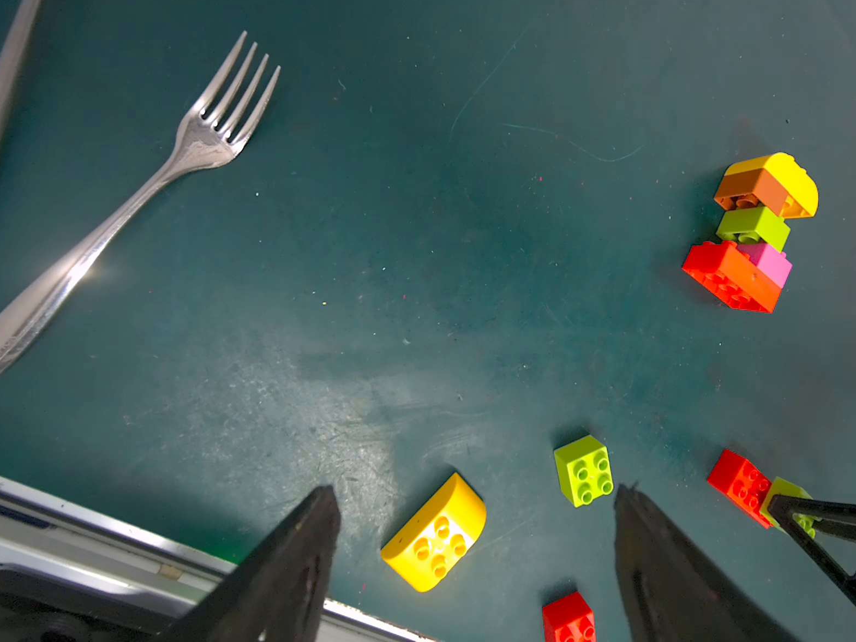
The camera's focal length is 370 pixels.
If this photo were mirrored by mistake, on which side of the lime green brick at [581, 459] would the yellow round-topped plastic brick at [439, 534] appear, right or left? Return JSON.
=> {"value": "right"}
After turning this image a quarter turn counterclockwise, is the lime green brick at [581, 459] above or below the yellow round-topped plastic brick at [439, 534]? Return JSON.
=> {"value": "above"}
